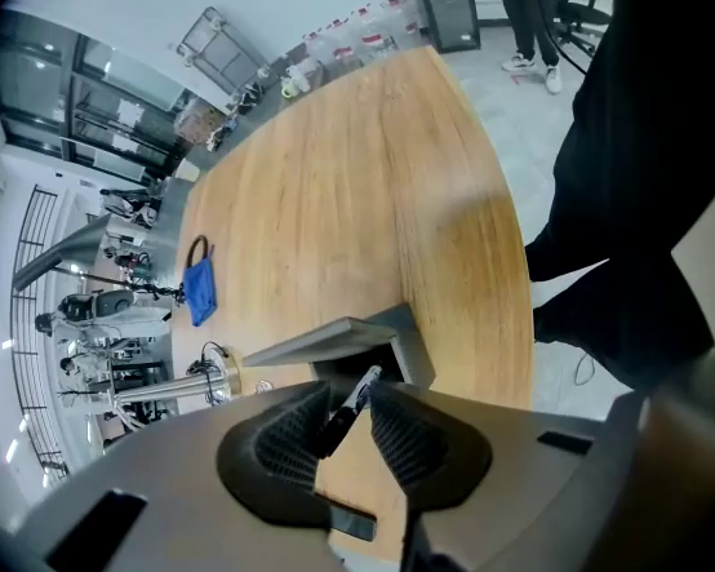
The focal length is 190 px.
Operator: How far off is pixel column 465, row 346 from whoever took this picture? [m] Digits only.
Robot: 0.190
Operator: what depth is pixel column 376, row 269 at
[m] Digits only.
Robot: 0.244
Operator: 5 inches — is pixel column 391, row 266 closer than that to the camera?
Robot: No.
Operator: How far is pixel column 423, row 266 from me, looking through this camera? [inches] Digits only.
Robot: 8.6
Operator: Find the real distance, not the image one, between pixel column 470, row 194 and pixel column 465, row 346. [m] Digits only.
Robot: 0.175
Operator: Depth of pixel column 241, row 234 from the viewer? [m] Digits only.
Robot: 0.385
